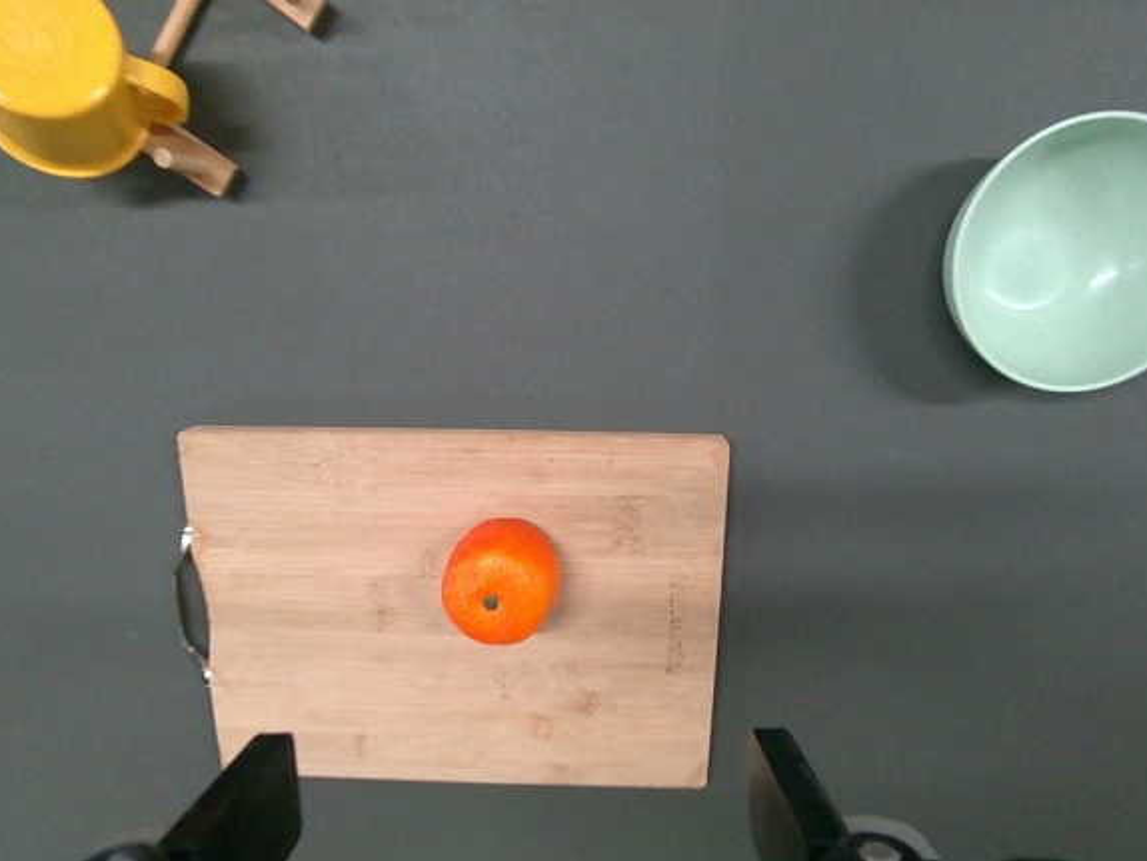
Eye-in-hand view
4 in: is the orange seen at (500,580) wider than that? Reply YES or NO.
NO.
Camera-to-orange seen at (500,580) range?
16.6 in.
